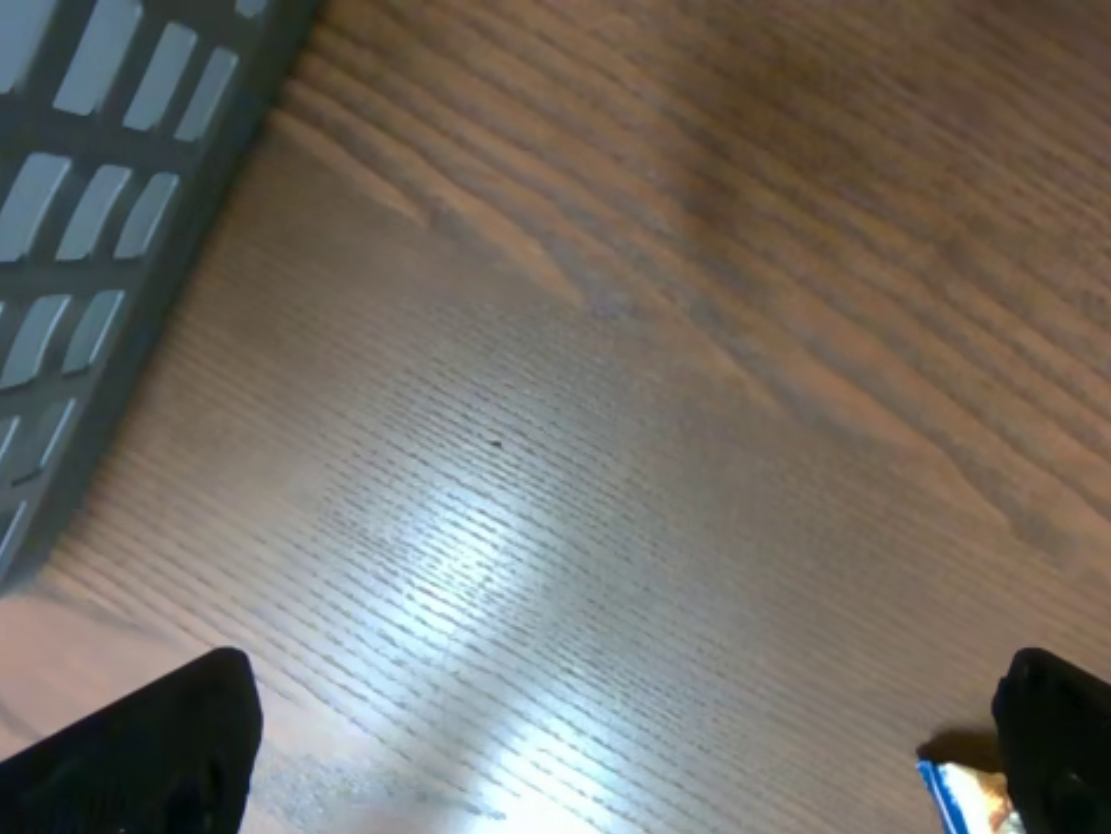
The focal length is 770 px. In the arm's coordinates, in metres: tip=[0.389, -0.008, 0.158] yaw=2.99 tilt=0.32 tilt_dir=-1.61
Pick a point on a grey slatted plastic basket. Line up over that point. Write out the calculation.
Grey slatted plastic basket: at (62, 114)
Going straight down, the gripper lands at: (634, 458)
Gap right in the picture ≈ -0.115 m
Gap up in the picture ≈ 0.087 m
Picture right, in the arm's axes = (cos(yaw), sin(yaw)) = (cos(2.99), sin(2.99)) = (-0.989, 0.151)
Picture up, in the arm's axes = (-sin(yaw), cos(yaw)) = (-0.151, -0.989)
Move = gap right * picture right + gap up * picture up = -0.115 * (-0.989, 0.151) + 0.087 * (-0.151, -0.989) = (0.101, -0.103) m
Target = tip + move = (0.389, -0.008) + (0.101, -0.103) = (0.490, -0.111) m
Length of the move = sqrt(0.101^2 + (-0.103)^2) = 0.144 m
Lined up to begin with (within 0.02 m)? 0.144 >= 0.02, so no
